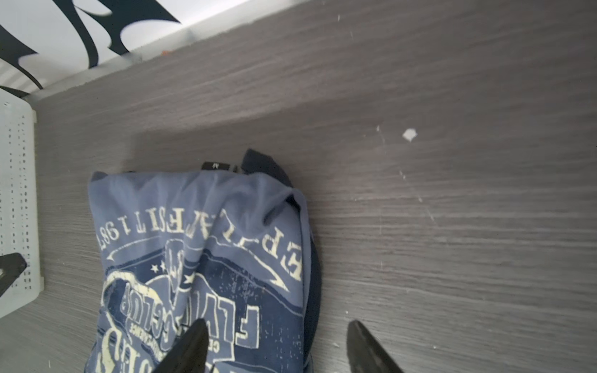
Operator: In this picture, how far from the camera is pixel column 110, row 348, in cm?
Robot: About 21.4 cm
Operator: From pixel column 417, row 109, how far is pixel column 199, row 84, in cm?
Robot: About 20.5 cm
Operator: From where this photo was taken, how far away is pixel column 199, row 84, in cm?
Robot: About 24.6 cm
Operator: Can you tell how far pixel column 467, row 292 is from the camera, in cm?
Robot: About 15.0 cm
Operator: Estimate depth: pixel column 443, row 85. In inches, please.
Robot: About 6.4 in
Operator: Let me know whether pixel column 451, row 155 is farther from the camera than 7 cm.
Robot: Yes
